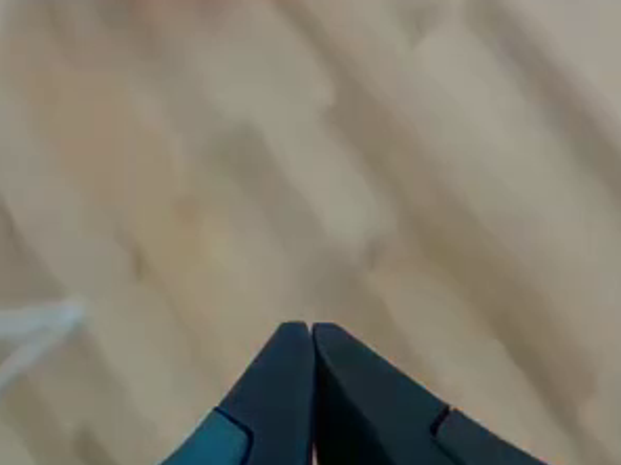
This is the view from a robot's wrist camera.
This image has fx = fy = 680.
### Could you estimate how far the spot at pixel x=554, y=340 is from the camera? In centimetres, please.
Depth: 32.3 cm.

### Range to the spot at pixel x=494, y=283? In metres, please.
Close to 0.327 m.

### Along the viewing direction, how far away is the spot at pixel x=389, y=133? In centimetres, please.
33.5 cm from the camera.

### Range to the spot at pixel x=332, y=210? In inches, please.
13.3 in, roughly.

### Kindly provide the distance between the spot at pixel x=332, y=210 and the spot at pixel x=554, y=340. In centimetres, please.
I get 12.0 cm.

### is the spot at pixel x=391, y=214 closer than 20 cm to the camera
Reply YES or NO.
NO.

